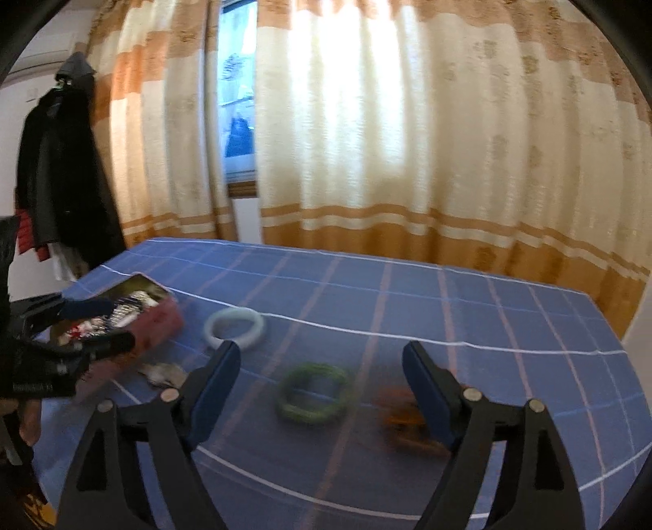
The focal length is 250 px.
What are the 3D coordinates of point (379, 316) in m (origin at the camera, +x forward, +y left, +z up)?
(0.298, -0.075, -0.046)

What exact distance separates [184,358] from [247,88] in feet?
3.622

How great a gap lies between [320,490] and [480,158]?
78.3 cm

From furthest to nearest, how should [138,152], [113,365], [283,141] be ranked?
[138,152]
[283,141]
[113,365]

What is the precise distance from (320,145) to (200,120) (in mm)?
462

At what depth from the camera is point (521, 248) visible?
61.8 centimetres

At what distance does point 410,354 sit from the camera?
0.098m

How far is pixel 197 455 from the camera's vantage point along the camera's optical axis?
0.144m

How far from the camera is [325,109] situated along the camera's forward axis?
602mm

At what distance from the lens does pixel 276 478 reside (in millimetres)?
134

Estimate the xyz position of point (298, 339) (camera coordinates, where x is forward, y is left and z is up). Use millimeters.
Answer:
(270, 21, -67)

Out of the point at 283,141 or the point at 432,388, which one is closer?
the point at 432,388

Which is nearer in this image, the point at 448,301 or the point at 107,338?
the point at 107,338

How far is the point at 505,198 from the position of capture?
1.765 feet

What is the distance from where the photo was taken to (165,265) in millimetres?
454

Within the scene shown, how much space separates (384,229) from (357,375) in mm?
642

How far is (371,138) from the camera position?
0.627m

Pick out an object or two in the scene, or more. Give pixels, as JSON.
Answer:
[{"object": "green bracelet", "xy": [313, 393]}]
